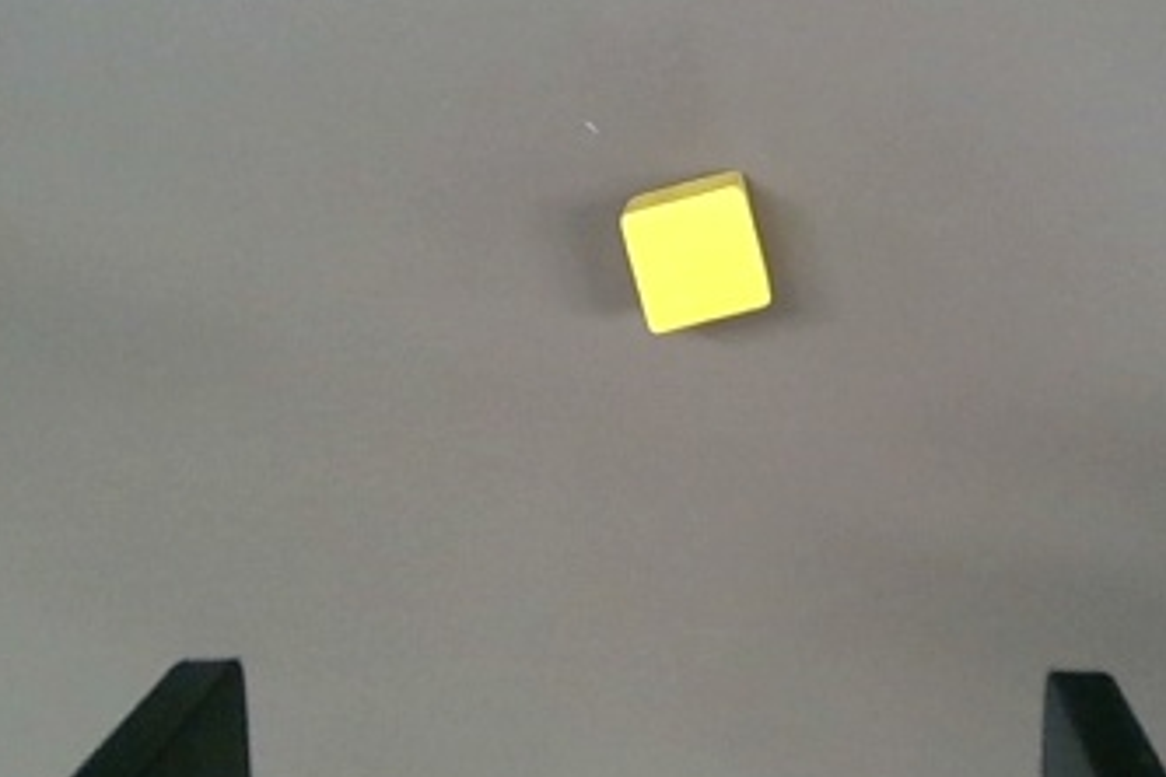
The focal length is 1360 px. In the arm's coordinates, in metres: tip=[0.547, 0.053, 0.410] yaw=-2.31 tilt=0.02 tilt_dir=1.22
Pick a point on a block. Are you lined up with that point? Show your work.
Block: pixel (695, 257)
Going straight down, the gripper lands at: (730, 248)
Error right in the picture ≈ -0.014 m
Error up in the picture ≈ -0.004 m
Picture right, in the arm's axes = (cos(yaw), sin(yaw)) = (cos(-2.31), sin(-2.31)) = (-0.674, -0.739)
Picture up, in the arm's axes = (-sin(yaw), cos(yaw)) = (0.739, -0.674)
Move = error right × picture right + error up × picture up = -0.014 × (-0.674, -0.739) + (-0.004) × (0.739, -0.674) = (0.006, 0.013) m
New position = tip + move = (0.547, 0.053) + (0.006, 0.013) = (0.553, 0.066) m
Length of the move = √(0.006² + 0.013²) = 0.014 m
Lined up (within 0.02 m)? 0.014 < 0.02, so yes
